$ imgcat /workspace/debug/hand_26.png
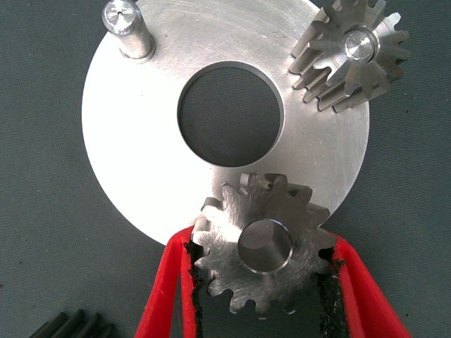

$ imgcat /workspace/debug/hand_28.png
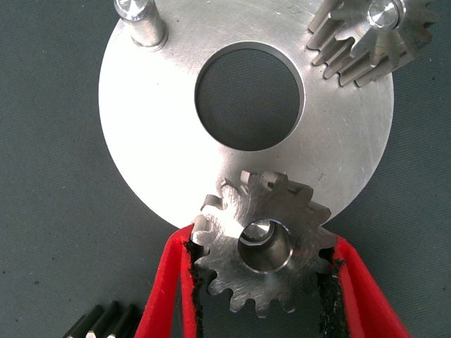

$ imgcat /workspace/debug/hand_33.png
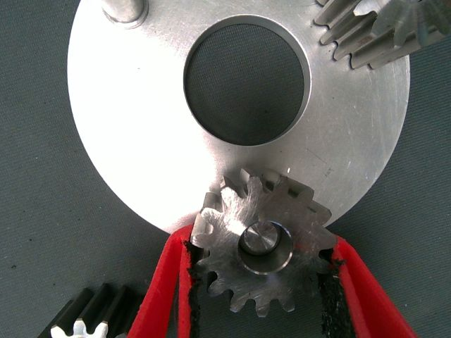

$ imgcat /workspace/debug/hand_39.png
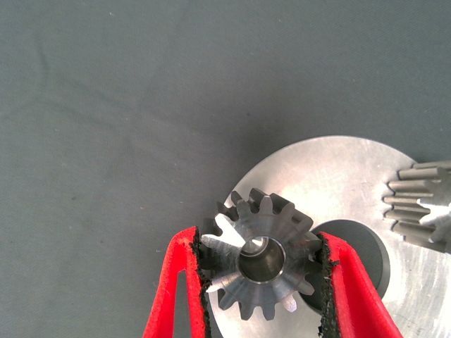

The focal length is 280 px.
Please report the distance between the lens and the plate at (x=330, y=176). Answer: Approximately 140 mm
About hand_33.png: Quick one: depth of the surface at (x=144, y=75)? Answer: Approximately 101 mm
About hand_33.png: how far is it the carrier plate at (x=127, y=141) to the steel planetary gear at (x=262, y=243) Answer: Approximately 63 mm
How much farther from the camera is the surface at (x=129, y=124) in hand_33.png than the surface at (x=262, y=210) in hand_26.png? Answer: 26 mm
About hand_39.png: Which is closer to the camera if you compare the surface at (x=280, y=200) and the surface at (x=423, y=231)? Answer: The surface at (x=280, y=200)
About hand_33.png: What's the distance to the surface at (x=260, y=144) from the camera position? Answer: Approximately 111 mm
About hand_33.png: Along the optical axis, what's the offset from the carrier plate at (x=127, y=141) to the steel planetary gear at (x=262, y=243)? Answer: Approximately -24 mm
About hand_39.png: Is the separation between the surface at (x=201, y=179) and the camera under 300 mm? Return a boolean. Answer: True
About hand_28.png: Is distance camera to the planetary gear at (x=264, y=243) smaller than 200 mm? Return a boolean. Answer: True
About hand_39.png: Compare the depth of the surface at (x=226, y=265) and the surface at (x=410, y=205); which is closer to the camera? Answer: The surface at (x=226, y=265)
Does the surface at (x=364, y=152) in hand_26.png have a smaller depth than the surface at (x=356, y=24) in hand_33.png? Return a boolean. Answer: False
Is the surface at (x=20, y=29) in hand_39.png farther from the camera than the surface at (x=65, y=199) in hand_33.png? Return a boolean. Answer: True
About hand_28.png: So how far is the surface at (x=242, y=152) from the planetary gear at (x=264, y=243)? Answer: Approximately 51 mm
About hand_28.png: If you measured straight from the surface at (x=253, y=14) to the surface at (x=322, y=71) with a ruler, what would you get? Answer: Approximately 40 mm
